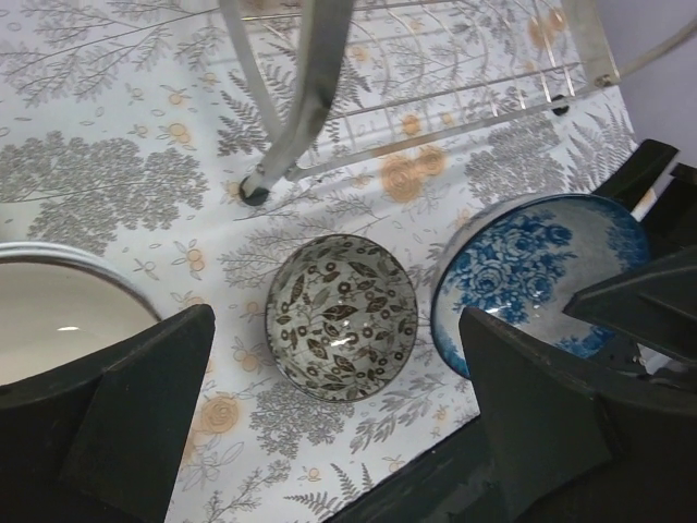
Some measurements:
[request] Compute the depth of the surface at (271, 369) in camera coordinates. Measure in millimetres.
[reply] The camera is 330 millimetres from the surface at (271, 369).
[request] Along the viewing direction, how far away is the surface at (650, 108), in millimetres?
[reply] Its depth is about 554 millimetres.
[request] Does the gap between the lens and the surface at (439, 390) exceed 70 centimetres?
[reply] no
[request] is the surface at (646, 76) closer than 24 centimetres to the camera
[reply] no
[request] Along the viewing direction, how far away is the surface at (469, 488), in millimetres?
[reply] Looks like 393 millimetres.
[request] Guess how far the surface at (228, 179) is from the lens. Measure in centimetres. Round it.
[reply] 33 centimetres from the camera.
